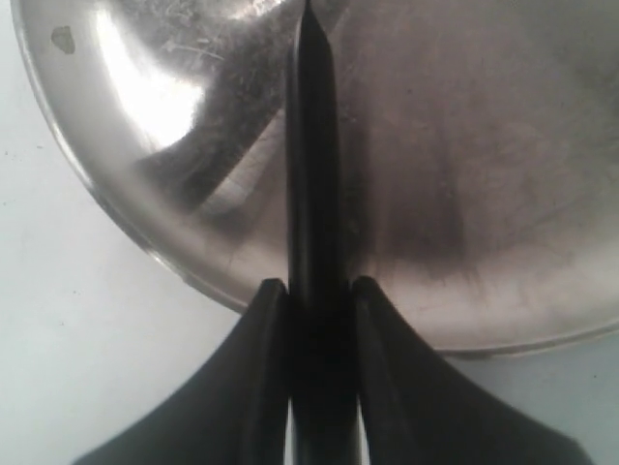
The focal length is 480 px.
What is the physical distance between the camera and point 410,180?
0.388 feet

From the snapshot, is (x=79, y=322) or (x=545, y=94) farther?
(x=79, y=322)

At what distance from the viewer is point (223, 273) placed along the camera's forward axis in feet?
0.415

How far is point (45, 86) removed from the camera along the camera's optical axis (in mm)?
136

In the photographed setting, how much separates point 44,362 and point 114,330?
27 millimetres

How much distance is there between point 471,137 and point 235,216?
0.206 feet

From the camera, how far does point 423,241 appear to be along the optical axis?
0.117 m

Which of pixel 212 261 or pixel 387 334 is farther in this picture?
pixel 212 261

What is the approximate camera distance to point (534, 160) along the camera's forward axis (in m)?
0.111

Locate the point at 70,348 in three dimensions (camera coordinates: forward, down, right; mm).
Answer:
(154, 43, -76)

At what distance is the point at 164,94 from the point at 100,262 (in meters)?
0.057

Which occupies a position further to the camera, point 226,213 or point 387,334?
point 226,213

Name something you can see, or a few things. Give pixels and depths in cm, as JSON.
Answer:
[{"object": "plate", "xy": [464, 194], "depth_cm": 11.5}, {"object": "dark blade", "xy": [311, 145], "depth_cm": 10.5}]

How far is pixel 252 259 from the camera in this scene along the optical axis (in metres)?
0.126

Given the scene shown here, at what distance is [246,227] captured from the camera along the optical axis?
126mm

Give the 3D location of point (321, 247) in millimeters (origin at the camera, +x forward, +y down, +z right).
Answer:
(103, 7, 3)

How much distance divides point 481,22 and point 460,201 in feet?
0.136

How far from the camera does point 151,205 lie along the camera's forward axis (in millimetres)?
132
